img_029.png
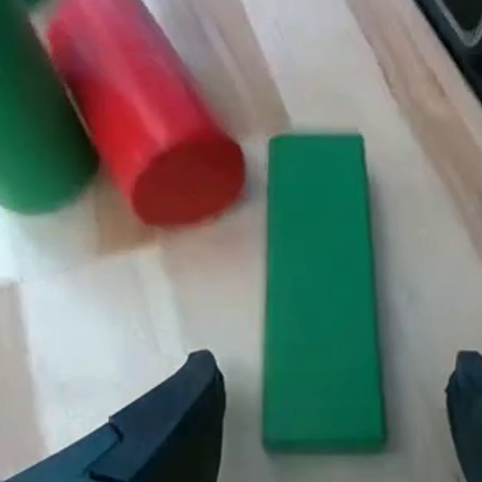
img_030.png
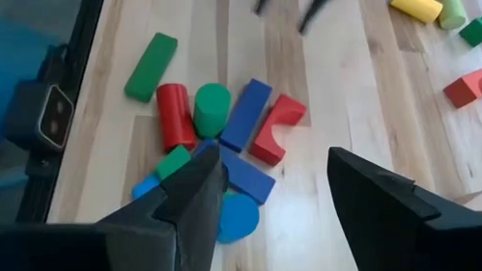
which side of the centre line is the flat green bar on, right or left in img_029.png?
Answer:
Right
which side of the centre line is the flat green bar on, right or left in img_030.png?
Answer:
Left
